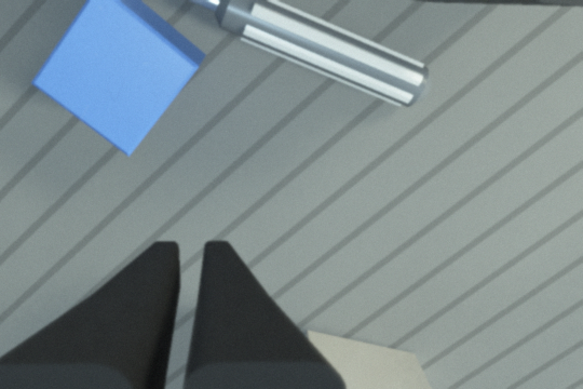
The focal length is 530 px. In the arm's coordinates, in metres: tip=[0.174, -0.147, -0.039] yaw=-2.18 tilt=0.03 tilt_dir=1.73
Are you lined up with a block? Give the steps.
Block: pixel (119, 69)
Spot straight below the gripper: (206, 189)
Error right in the image ≈ -0.020 m
Error up in the image ≈ 0.046 m
Image right, in the arm's axes = (cos(yaw), sin(yaw)) = (cos(-2.18), sin(-2.18)) = (-0.572, -0.820)
Image up, in the arm's axes = (-sin(yaw), cos(yaw)) = (0.820, -0.572)
Move = error right * image right + error up * image up = -0.020 * (-0.572, -0.820) + 0.046 * (0.820, -0.572) = (0.049, -0.010) m
Goal = tip + move = (0.174, -0.147) + (0.049, -0.010) = (0.223, -0.157) m
Length of the move = sqrt(0.049^2 + (-0.010)^2) = 0.050 m
Lined up (within 0.02 m)? 0.050 >= 0.02, so no
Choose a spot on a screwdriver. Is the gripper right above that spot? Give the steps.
Screwdriver: pixel (324, 48)
Spot straight below the gripper: (206, 189)
Error right in the image ≈ 0.038 m
Error up in the image ≈ 0.049 m
Image right, in the arm's axes = (cos(yaw), sin(yaw)) = (cos(-2.18), sin(-2.18)) = (-0.572, -0.820)
Image up, in the arm's axes = (-sin(yaw), cos(yaw)) = (0.820, -0.572)
Move = error right * image right + error up * image up = 0.038 * (-0.572, -0.820) + 0.049 * (0.820, -0.572) = (0.018, -0.059) m
Goal = tip + move = (0.174, -0.147) + (0.018, -0.059) = (0.192, -0.206) m
Length of the move = sqrt(0.018^2 + (-0.059)^2) = 0.062 m
Lined up (within 0.02 m)? 0.062 >= 0.02, so no
